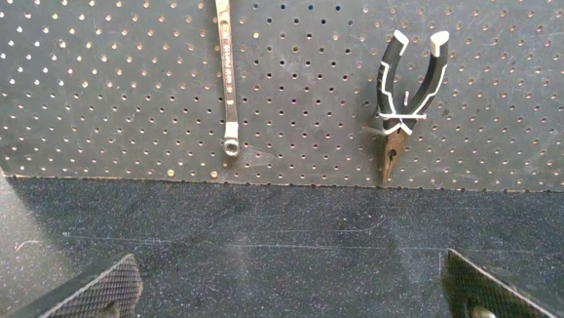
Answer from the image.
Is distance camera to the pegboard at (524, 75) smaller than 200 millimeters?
nope
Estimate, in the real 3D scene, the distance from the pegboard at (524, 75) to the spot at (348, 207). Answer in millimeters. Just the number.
224
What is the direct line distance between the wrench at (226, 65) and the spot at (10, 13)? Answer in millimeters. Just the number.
216
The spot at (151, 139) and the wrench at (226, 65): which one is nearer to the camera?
wrench at (226, 65)
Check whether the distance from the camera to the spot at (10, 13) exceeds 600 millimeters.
nope
